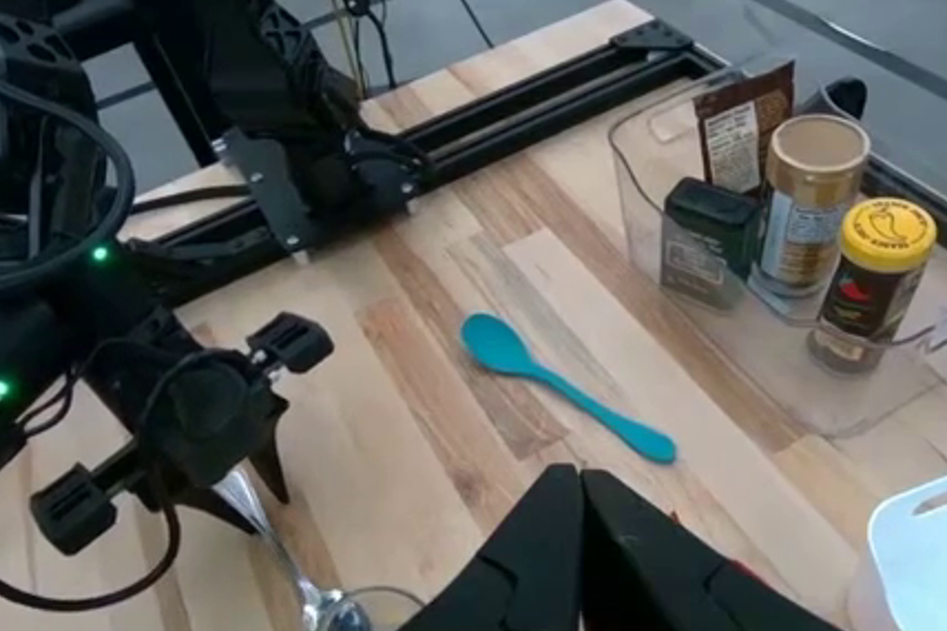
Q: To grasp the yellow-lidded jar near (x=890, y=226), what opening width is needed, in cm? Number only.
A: 4.6
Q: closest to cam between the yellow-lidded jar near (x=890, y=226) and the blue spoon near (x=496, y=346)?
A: yellow-lidded jar
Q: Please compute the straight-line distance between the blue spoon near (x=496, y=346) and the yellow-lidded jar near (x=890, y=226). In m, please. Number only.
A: 0.260
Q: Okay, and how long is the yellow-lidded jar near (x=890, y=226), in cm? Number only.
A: 11.6
